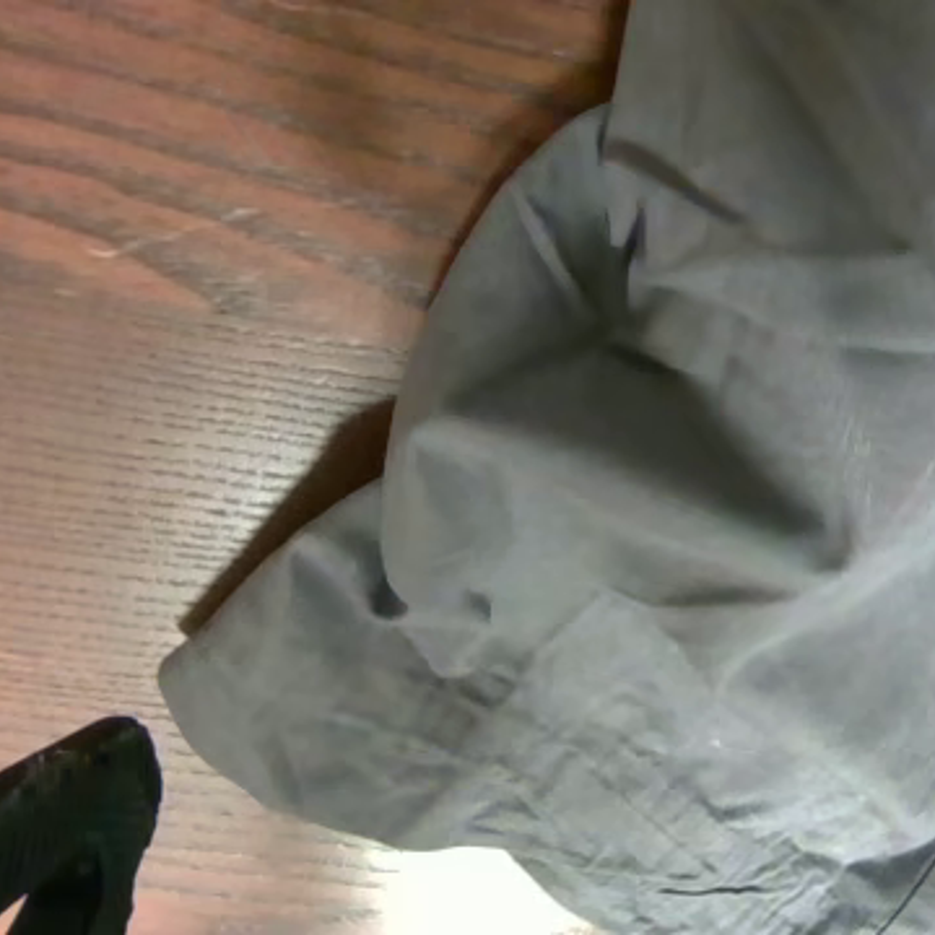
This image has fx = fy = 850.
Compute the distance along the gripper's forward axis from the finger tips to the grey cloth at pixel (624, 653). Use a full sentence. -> For the fingertips to be even with the grey cloth at pixel (624, 653), the arm must advance 4.4 inches.
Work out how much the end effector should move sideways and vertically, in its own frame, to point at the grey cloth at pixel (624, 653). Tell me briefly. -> It's 0.7 inches right and 2.8 inches down.
